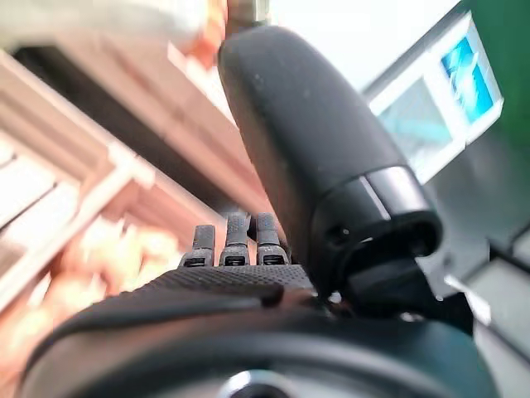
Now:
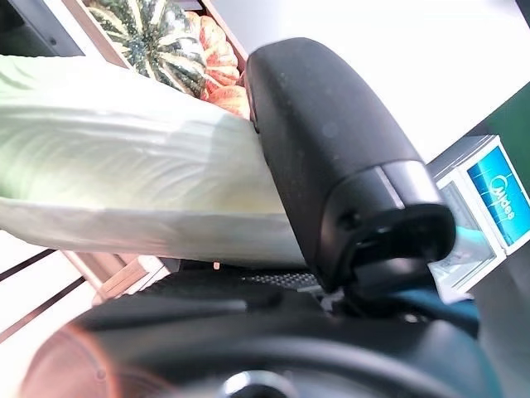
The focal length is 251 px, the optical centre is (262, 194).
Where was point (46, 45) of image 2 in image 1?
out of view
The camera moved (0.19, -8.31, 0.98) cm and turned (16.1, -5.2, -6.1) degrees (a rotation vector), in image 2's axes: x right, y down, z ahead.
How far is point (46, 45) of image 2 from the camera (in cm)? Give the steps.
In image 1: out of view, so can't triangulate
Estimated depth ≈ 13.5 cm
